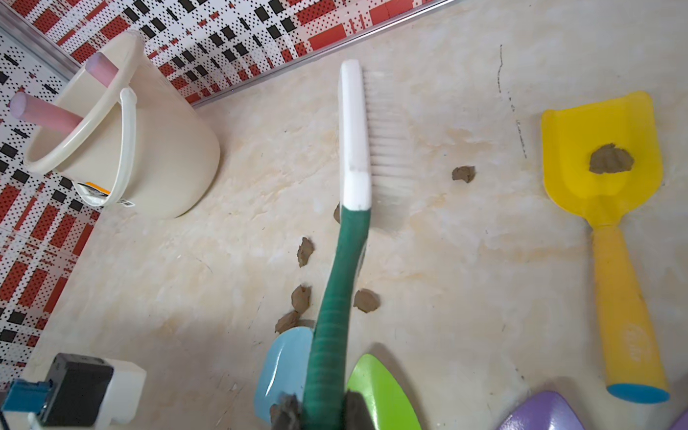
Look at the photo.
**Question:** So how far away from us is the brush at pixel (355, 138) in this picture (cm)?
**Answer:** 13.0 cm

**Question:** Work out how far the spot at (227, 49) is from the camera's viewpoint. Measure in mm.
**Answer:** 626 mm

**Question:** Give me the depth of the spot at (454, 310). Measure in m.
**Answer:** 0.270 m

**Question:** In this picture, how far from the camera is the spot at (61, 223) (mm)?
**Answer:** 633 mm

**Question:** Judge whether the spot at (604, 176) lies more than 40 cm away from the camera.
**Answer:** no

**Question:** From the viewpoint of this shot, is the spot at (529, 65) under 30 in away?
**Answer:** yes

